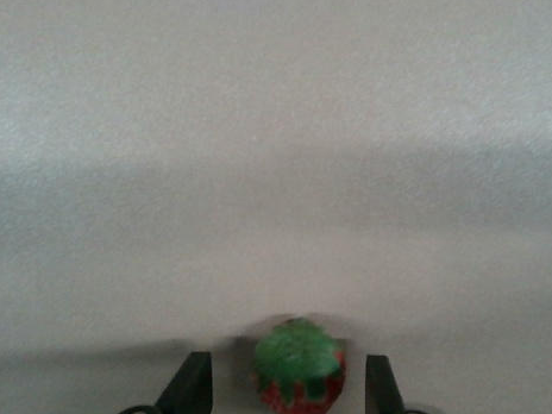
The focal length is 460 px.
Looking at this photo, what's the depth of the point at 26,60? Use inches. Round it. Looks like 6 inches.
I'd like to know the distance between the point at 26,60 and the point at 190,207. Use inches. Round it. Somewhere around 3 inches.
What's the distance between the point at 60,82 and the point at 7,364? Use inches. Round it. Looks like 4 inches.
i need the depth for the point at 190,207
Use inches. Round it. 6 inches or so.
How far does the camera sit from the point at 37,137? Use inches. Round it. The depth is 6 inches.
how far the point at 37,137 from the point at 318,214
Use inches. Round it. Roughly 4 inches in a straight line.
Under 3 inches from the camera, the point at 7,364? No.
